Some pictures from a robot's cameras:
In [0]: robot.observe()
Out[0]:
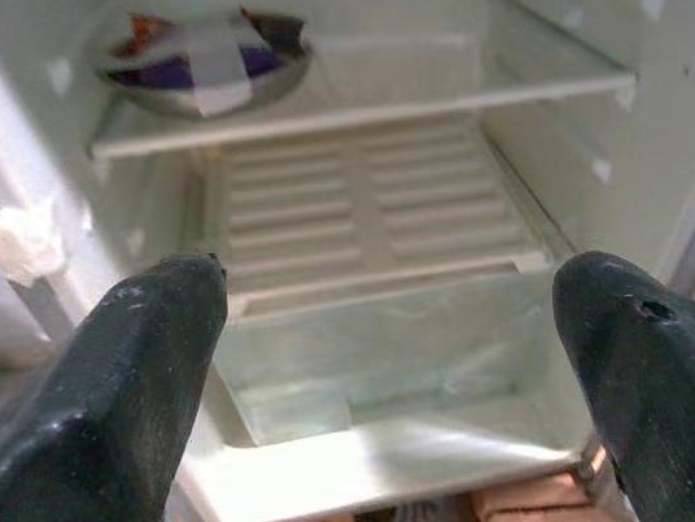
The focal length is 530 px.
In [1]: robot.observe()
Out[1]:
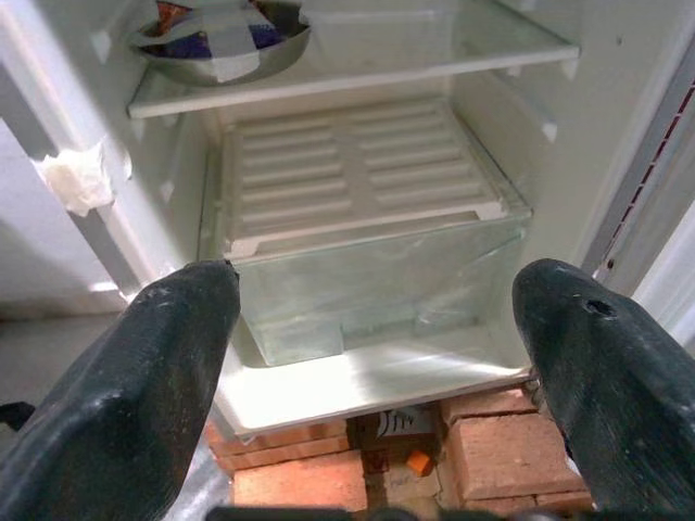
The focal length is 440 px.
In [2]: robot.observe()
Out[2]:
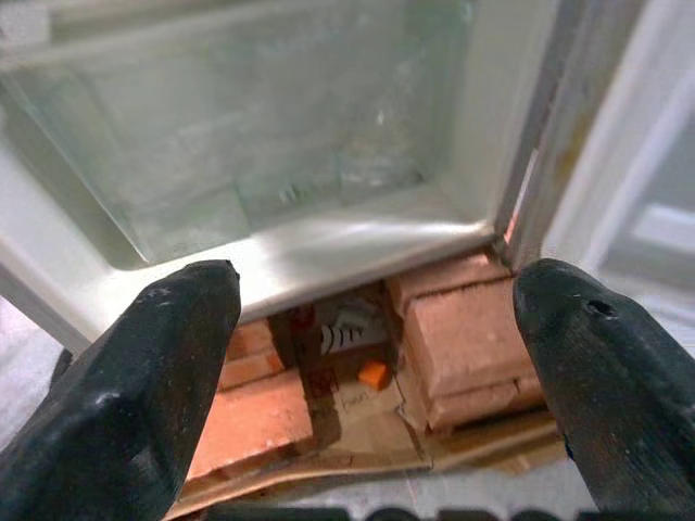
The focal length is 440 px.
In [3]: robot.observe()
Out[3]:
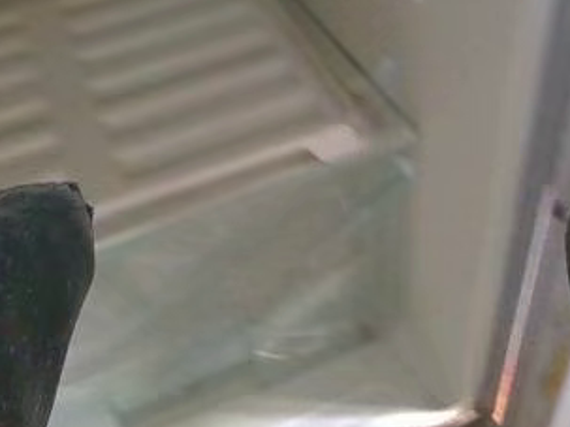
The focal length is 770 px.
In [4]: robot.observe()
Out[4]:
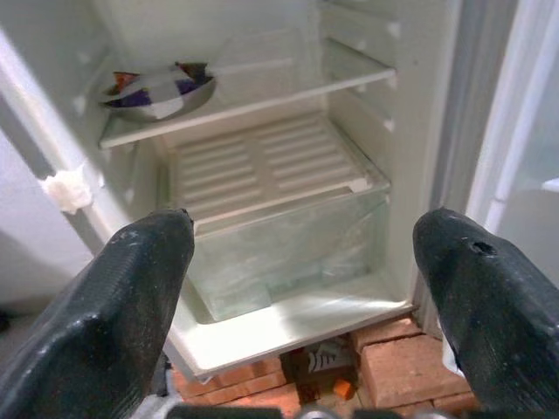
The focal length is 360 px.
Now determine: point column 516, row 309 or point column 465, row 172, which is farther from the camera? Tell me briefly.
Looks like point column 465, row 172.
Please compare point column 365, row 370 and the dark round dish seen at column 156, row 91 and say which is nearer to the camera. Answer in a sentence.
The dark round dish seen at column 156, row 91 is the nearer one.
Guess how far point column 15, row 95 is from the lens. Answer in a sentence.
The camera is 30.0 cm from point column 15, row 95.
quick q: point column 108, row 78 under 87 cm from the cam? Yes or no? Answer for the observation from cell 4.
Yes.
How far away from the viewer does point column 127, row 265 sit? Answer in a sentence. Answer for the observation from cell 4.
Its depth is about 6.5 cm.
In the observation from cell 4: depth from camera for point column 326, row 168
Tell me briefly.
Roughly 59.3 cm.
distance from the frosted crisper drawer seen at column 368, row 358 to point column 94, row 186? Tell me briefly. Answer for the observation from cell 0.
~31.7 cm
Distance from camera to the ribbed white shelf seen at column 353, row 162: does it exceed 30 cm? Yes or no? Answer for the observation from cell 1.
Yes.
